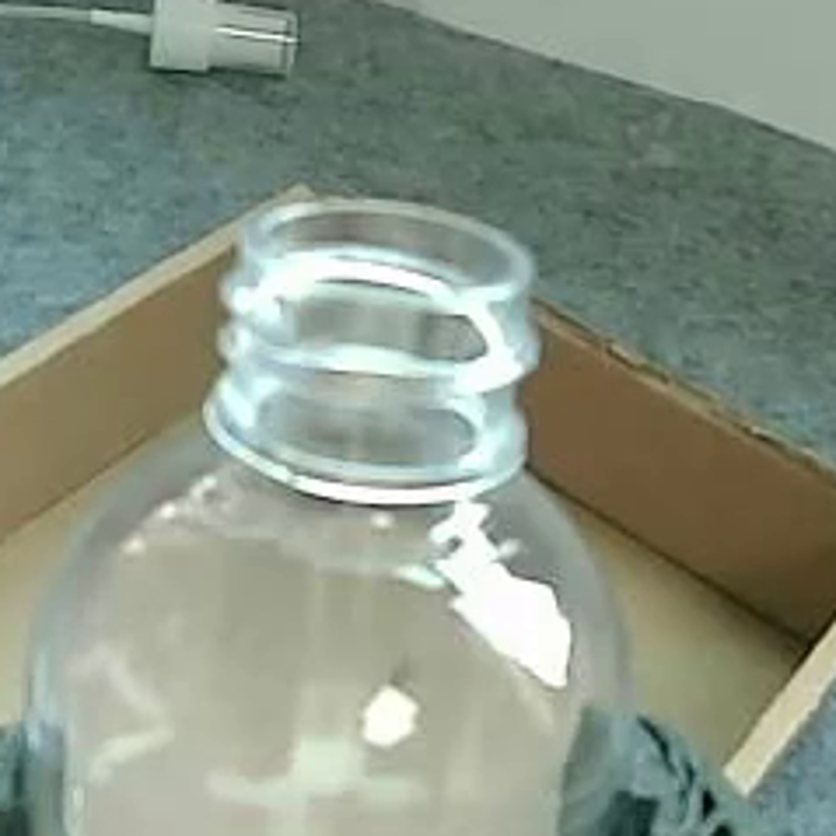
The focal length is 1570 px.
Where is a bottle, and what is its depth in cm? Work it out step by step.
Position in the image: (327, 673)
Endpoints: (31, 743), (622, 760)
Apparent size = √((622 - 31)² + (760 - 743)²) = 591 px
True size ≈ 4.2 cm
Distance = focal length · true size / apparent size = 1570 · 4.2 / 591 = 11.2 cm
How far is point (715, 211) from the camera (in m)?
0.438
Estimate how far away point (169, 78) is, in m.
0.450
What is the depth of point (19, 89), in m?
0.437
